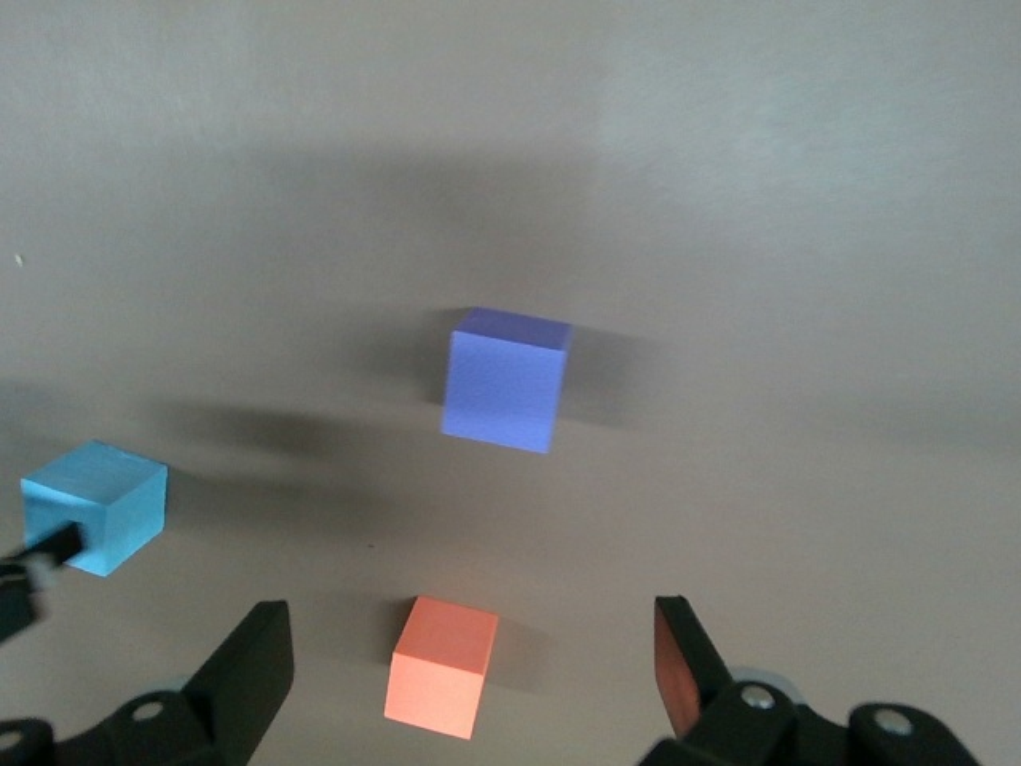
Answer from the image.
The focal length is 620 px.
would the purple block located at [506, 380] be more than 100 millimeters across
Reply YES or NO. NO.
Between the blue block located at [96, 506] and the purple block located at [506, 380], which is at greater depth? The blue block.
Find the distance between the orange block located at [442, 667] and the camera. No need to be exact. Roughly 40 centimeters.
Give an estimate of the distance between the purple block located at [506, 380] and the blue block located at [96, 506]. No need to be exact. Roughly 28 centimeters.
